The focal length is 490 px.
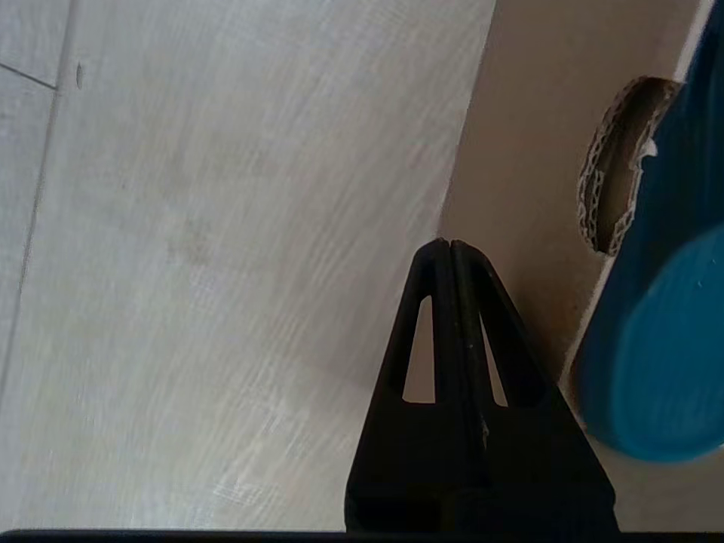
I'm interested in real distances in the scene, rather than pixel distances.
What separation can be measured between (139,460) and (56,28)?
0.195 metres

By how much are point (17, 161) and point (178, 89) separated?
0.219ft

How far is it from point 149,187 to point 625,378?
20.8 centimetres

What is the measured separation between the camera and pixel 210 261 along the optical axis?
20.3 cm

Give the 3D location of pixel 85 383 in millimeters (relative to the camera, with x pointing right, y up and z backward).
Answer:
(-125, -51, -234)

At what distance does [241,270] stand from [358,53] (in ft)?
0.312

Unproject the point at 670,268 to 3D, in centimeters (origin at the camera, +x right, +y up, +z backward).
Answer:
(12.1, 0.1, -18.2)

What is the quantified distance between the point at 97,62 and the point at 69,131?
27mm

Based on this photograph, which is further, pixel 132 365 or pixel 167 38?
pixel 132 365

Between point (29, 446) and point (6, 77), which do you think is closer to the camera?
point (6, 77)

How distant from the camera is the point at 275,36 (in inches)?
6.82

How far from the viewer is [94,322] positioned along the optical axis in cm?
21.9

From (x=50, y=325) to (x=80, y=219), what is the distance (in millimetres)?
54

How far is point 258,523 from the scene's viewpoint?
27.5cm

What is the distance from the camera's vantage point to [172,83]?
0.178 metres

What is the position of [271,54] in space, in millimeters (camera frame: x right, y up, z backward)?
(-31, 76, -175)

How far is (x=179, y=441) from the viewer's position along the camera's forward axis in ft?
0.819

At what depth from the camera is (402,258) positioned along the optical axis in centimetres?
20.4

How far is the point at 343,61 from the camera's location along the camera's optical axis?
17.7 cm

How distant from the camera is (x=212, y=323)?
217 millimetres

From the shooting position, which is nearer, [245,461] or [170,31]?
[170,31]
